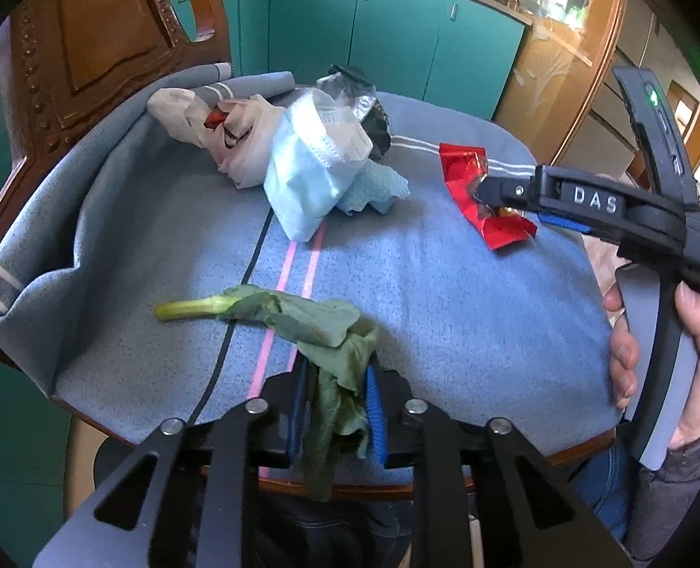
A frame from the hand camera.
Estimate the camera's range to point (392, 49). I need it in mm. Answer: 1021
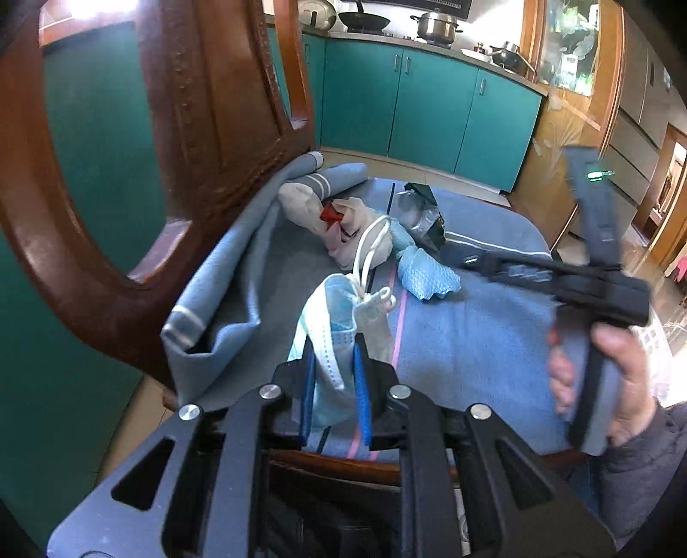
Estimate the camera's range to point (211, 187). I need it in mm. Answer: 175
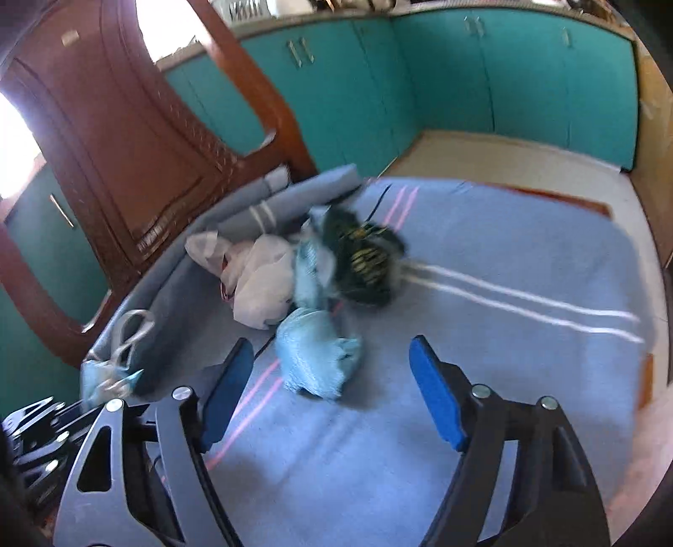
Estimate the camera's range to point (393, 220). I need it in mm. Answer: 251
